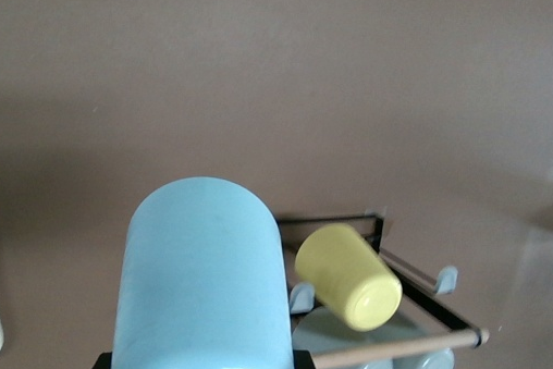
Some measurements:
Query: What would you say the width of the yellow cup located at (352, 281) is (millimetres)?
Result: A gripper closing on the yellow cup located at (352, 281) needs an opening of about 63mm.
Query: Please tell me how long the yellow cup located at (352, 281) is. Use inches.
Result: The length of the yellow cup located at (352, 281) is about 4.0in.
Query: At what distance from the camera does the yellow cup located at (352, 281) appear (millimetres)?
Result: The distance between the lens and the yellow cup located at (352, 281) is 351mm.
